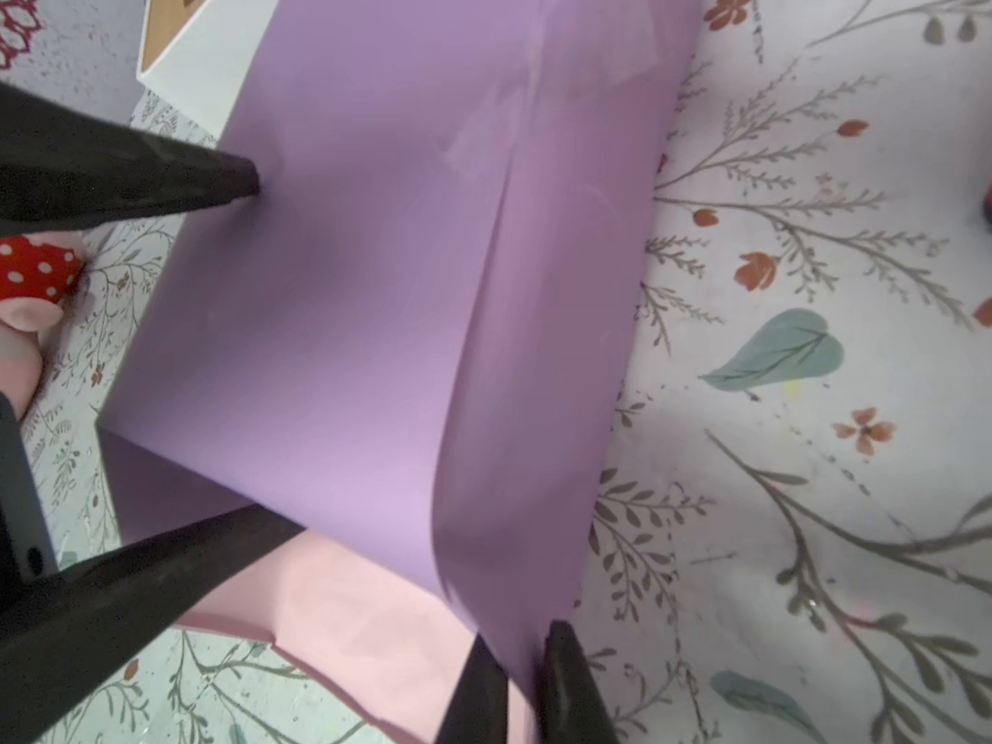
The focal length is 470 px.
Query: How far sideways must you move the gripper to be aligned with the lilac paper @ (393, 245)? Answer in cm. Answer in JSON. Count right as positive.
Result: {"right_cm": -2.6}
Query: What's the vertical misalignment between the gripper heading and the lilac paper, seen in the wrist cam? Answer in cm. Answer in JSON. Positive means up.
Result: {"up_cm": 7.0}
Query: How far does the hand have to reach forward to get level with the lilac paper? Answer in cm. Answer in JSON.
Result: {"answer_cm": 2.7}
